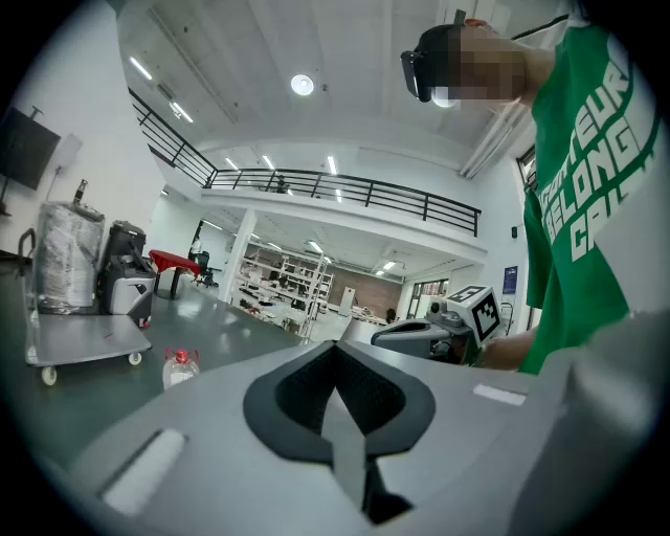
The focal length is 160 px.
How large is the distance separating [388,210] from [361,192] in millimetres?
770

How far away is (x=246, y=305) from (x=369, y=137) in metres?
5.439

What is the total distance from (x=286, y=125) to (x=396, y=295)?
8.180 meters

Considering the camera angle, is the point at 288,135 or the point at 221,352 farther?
the point at 288,135

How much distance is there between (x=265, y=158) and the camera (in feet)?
19.142

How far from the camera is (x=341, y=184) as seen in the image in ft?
11.590

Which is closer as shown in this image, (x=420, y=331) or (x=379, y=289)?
(x=420, y=331)

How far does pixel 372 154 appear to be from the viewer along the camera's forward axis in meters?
3.984

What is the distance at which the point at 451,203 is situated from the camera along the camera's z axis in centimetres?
312.7

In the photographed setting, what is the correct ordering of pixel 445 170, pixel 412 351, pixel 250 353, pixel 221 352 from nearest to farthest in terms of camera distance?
pixel 412 351 → pixel 221 352 → pixel 250 353 → pixel 445 170

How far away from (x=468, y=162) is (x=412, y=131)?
1609 mm

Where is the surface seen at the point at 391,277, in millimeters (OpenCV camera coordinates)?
(2674, 673, 7385)

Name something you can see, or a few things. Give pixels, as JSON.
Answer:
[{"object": "clear water jug", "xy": [181, 366]}, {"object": "flat wheeled cart", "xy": [86, 342]}]

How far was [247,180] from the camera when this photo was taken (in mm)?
4086

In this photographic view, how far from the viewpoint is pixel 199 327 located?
182.7cm

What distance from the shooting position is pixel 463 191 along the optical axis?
336.4 cm

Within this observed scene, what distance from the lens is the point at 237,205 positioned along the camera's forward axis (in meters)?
3.625

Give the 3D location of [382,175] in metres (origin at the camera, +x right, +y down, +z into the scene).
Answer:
(1.287, -2.426, 3.915)
